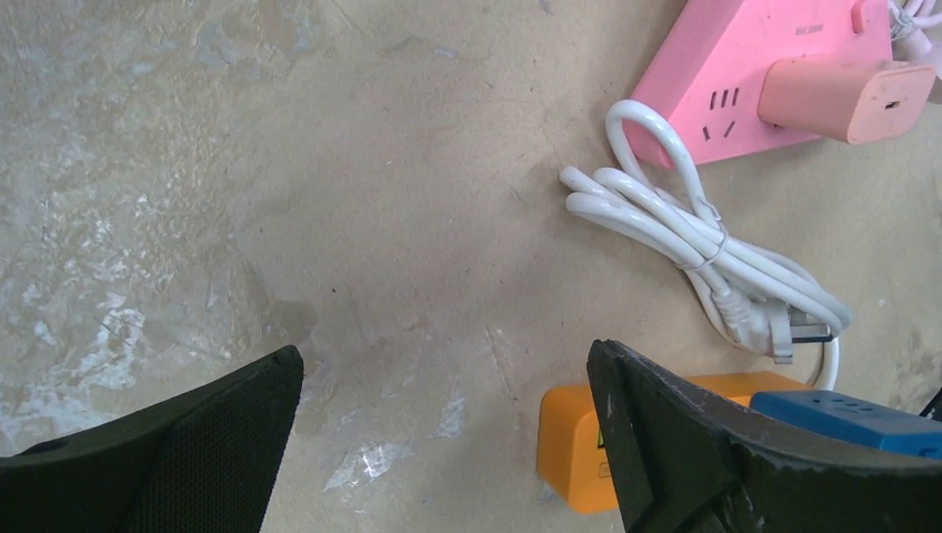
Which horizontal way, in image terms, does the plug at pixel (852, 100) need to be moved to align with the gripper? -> left
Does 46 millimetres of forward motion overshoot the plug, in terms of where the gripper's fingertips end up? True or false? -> false
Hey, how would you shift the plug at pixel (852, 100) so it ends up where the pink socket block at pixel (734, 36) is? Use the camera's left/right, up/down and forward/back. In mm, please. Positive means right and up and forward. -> (-36, 32, 16)
